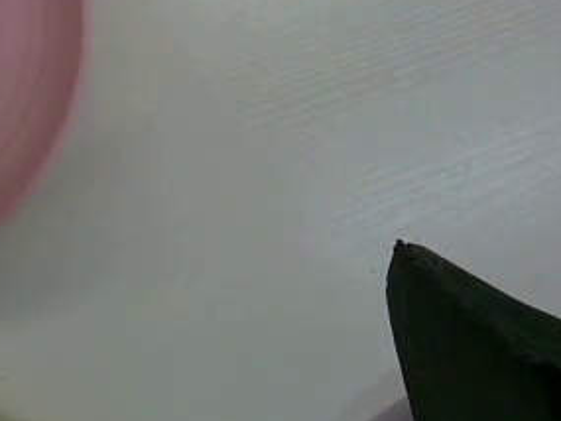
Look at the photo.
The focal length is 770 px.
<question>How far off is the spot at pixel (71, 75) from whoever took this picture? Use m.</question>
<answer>About 0.26 metres.</answer>
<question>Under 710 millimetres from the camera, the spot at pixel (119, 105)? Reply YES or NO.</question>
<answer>YES</answer>
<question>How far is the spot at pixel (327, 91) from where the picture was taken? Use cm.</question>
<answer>It's about 31 centimetres away.</answer>
